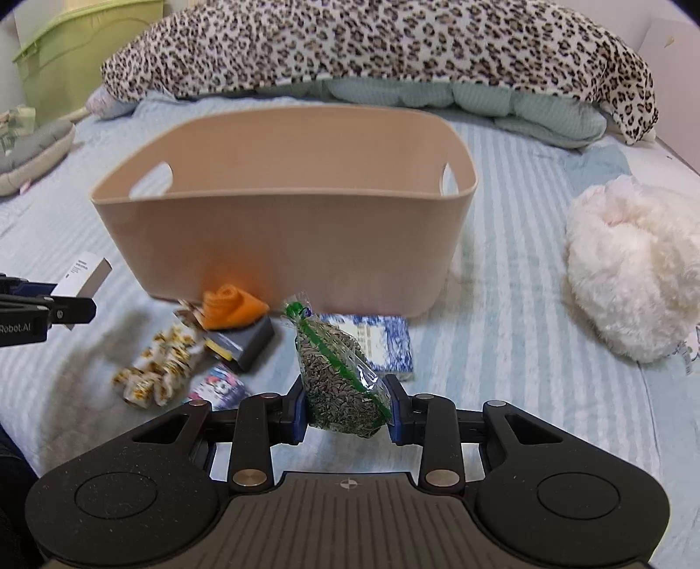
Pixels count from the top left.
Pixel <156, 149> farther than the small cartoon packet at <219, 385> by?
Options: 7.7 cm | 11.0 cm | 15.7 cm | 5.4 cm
7.7 cm
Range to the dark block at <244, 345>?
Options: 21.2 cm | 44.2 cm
21.2 cm
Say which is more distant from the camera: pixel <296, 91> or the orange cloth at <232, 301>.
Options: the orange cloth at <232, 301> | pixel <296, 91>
pixel <296, 91>
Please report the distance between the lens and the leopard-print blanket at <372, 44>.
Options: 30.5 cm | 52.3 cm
52.3 cm
